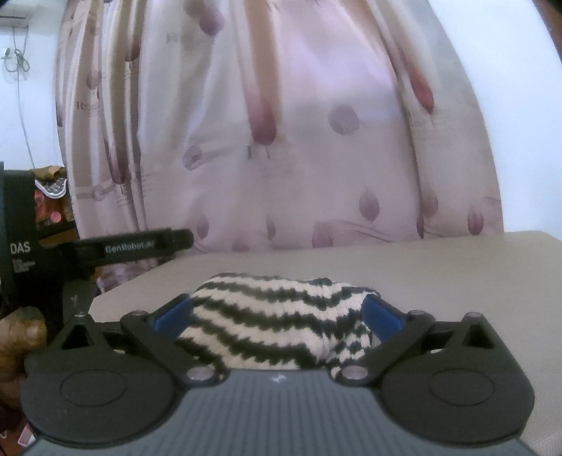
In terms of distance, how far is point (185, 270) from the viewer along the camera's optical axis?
2.245 feet

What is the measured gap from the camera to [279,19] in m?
0.556

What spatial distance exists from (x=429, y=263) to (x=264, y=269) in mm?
367

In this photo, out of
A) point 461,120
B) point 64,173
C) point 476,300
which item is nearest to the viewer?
point 476,300

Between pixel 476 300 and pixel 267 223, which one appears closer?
pixel 476 300

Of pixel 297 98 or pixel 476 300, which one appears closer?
pixel 476 300

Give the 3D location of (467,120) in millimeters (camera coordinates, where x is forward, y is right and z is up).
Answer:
(457, 451, 261)

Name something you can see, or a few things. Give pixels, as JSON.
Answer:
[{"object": "striped knit", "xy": [277, 323]}]

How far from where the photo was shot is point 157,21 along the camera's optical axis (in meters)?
0.638

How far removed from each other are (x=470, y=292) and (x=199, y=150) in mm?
770

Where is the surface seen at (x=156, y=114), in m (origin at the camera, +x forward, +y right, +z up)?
(0.728, -0.398, 0.380)

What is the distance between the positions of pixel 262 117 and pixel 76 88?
1026 mm

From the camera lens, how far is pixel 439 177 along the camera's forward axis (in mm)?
541

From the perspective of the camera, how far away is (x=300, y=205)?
0.690m

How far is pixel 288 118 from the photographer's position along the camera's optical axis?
2.059ft

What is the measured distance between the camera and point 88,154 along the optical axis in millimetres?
921

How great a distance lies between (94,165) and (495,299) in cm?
136.0

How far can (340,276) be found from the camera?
488mm
